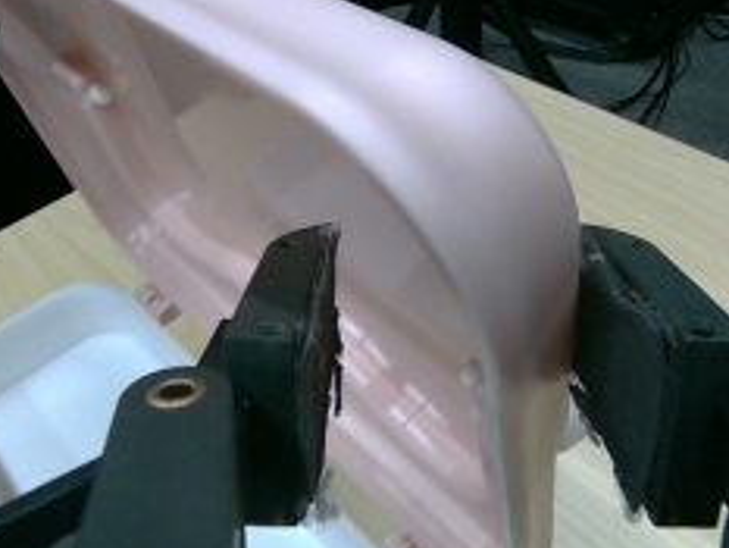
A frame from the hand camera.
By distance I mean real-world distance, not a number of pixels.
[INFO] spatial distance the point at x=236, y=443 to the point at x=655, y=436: 4.5 centimeters
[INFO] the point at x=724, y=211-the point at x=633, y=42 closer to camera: the point at x=724, y=211
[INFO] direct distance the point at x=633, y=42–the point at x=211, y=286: 184.5 centimeters
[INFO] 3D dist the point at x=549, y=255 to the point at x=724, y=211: 43.1 centimeters
